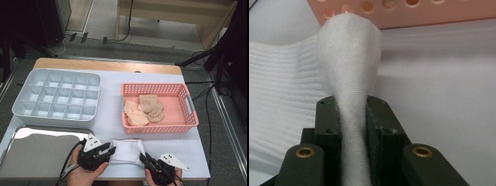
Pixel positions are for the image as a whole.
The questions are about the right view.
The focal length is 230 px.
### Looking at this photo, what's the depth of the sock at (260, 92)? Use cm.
14.7 centimetres

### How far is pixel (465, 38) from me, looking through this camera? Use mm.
155 millimetres

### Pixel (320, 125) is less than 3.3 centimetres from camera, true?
no

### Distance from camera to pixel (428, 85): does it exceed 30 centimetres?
no

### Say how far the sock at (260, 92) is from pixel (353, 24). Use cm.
8.9 centimetres

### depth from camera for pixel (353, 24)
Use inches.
3.8 inches

